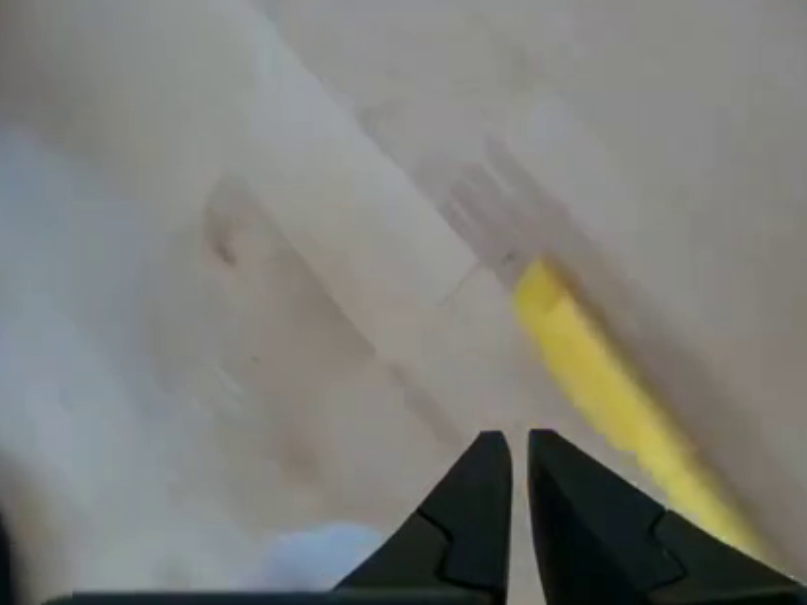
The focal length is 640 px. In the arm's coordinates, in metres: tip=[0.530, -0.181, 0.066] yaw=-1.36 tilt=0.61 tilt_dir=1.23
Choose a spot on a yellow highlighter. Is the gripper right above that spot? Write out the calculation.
Yellow highlighter: at (608, 396)
Spot straight below the gripper: (613, 405)
Error right in the image ≈ -0.002 m
Error up in the image ≈ 0.002 m
Image right, in the arm's axes = (cos(yaw), sin(yaw)) = (cos(-1.36), sin(-1.36)) = (0.209, -0.978)
Image up, in the arm's axes = (-sin(yaw), cos(yaw)) = (0.978, 0.209)
Move = error right * image right + error up * image up = -0.002 * (0.209, -0.978) + 0.002 * (0.978, 0.209) = (0.002, 0.002) m
New position = tip + move = (0.530, -0.181) + (0.002, 0.002) = (0.532, -0.179) m
Length of the move = sqrt(0.002^2 + 0.002^2) = 0.003 m
Lined up (within 0.02 m)? 0.003 < 0.02, so yes
